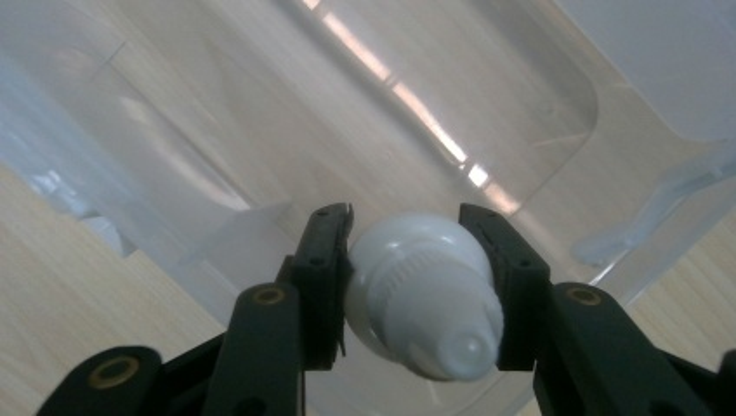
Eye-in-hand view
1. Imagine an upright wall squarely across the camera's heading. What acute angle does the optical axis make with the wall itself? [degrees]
6
